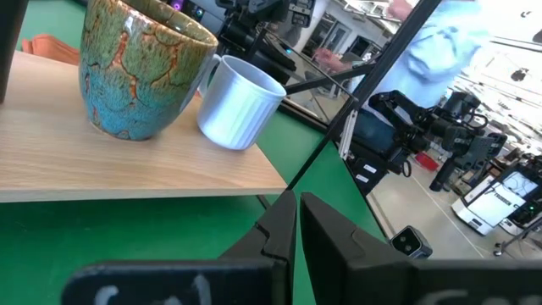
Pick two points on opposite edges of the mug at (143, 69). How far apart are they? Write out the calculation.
True span ≈ 10.2 cm
Edges: (79, 67), (204, 72)
Span in pixels = √((204 - 79)² + (72 - 67)²) = 125 px
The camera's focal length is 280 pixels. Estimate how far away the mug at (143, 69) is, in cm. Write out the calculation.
Depth = focal length × true span / span in pixels = 280 × 10.2 / 125 = 22.8 cm
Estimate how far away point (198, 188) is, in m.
0.262
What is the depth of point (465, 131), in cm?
68.5
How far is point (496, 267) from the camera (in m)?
0.035
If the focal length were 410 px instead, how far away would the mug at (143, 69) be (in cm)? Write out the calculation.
Depth = focal length × true span / span in pixels = 410 × 10.2 / 125 = 33.5 cm
